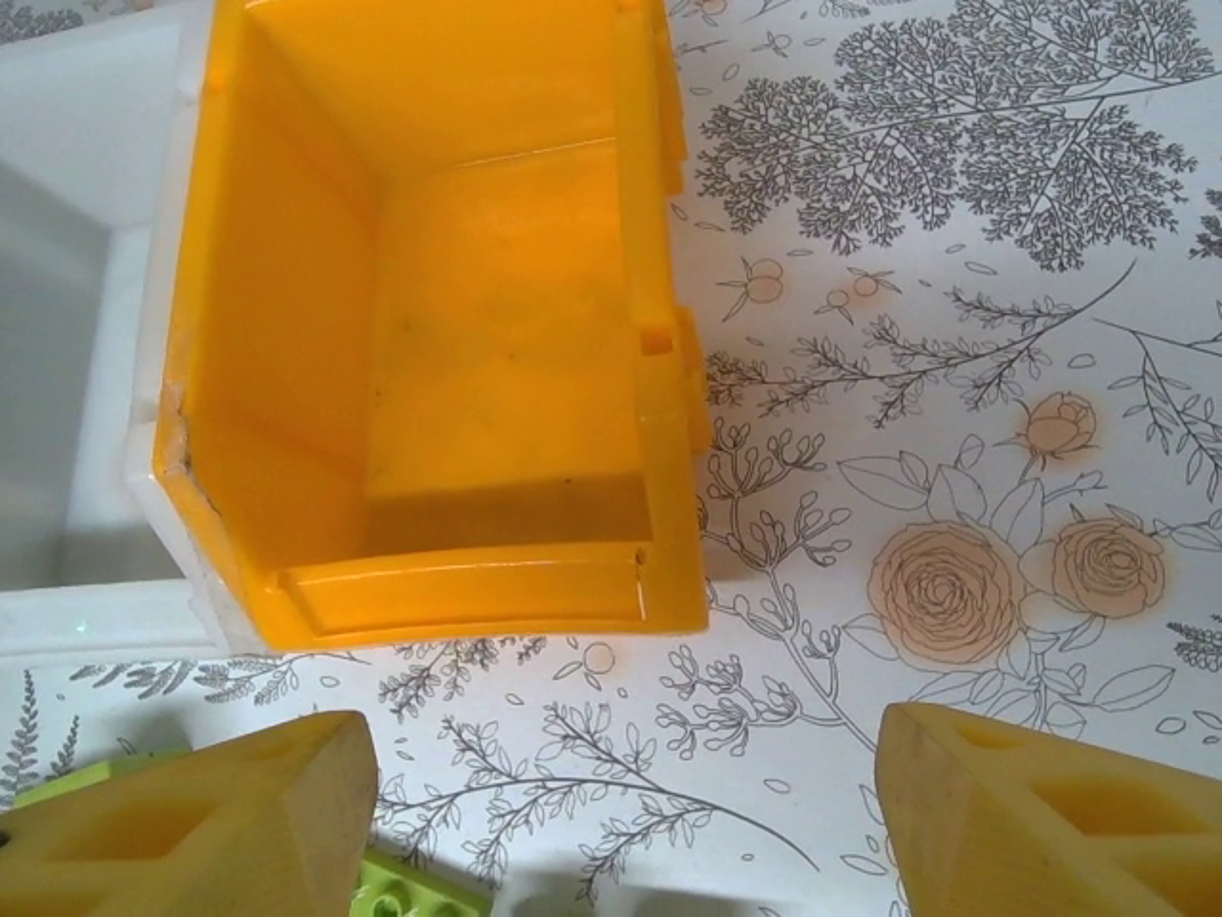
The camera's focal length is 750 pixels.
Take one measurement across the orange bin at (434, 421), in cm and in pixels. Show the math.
Actual size ≈ 12.4 cm
Edges: (172, 324), (692, 324)
Apparent size = 692 - 172 = 520 px
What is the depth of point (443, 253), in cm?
25.7
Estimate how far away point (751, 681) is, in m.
0.205
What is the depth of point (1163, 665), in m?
0.185
